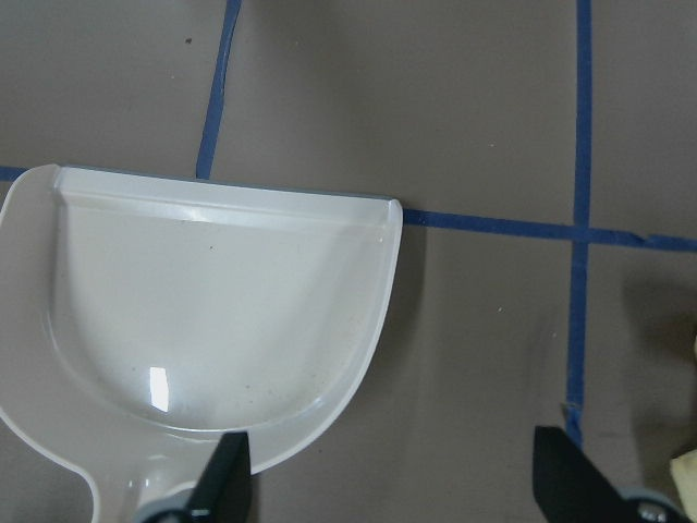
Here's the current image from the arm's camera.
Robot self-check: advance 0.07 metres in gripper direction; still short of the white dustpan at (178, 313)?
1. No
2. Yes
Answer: 2
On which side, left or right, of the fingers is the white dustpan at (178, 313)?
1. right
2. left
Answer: 2
